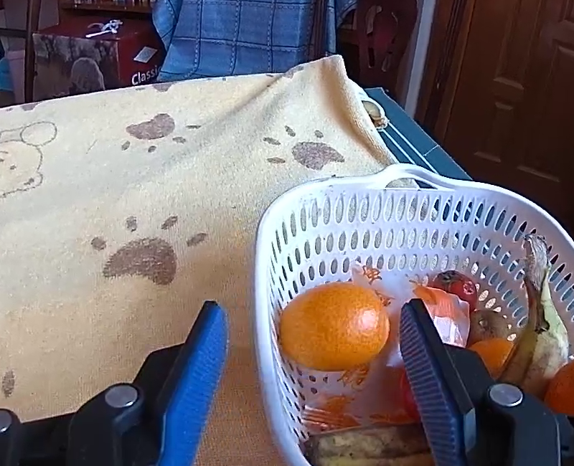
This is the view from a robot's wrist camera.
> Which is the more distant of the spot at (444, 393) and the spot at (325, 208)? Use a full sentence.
Of the spot at (444, 393) and the spot at (325, 208), the more remote from the camera is the spot at (325, 208).
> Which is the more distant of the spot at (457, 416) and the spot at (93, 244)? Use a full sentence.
Of the spot at (457, 416) and the spot at (93, 244), the more remote from the camera is the spot at (93, 244).
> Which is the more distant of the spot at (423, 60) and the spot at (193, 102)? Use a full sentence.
Of the spot at (423, 60) and the spot at (193, 102), the more remote from the camera is the spot at (423, 60).
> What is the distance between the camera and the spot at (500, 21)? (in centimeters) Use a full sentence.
Seen from the camera, the spot at (500, 21) lies at a depth of 117.5 cm.
